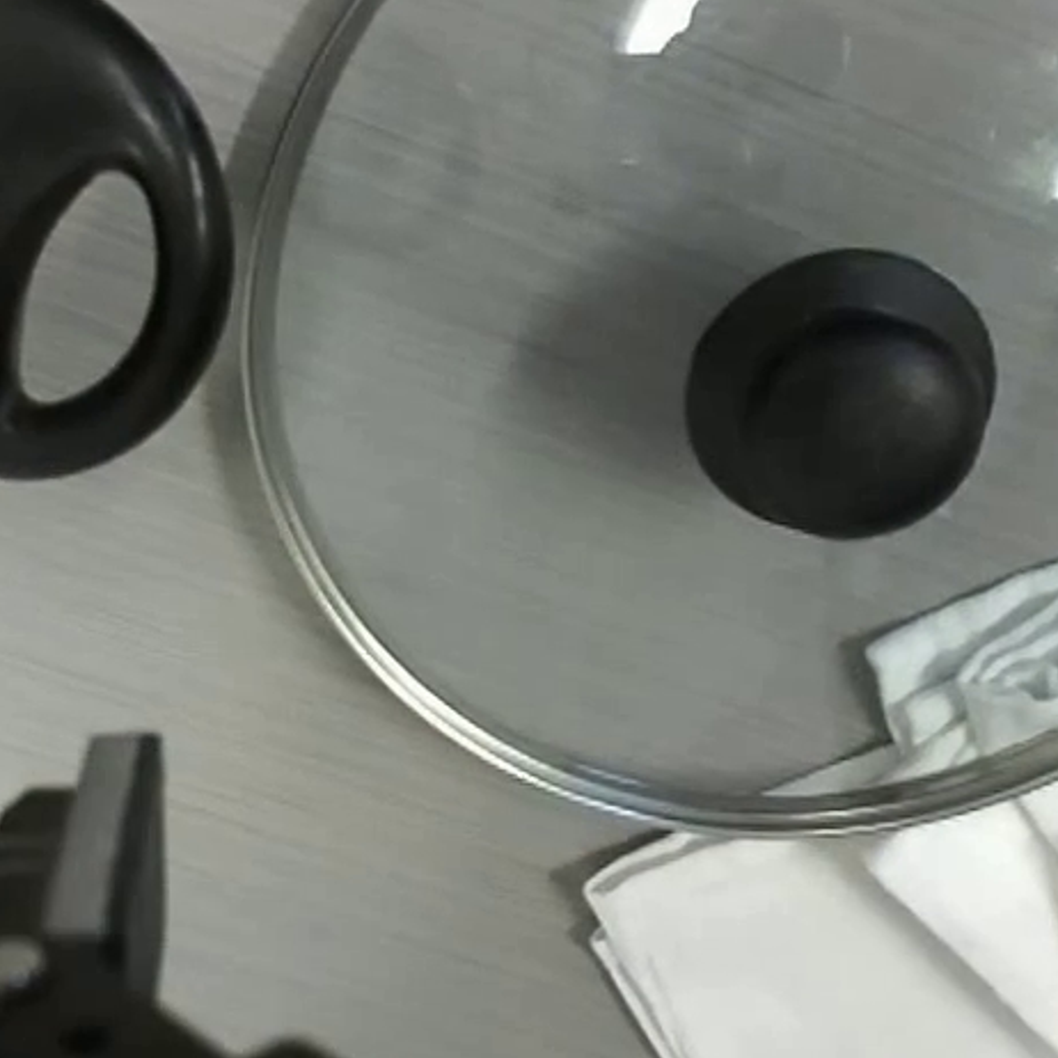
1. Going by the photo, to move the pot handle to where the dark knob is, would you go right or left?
Right.
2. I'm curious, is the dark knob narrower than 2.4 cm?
No.
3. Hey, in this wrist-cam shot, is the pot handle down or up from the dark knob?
Up.
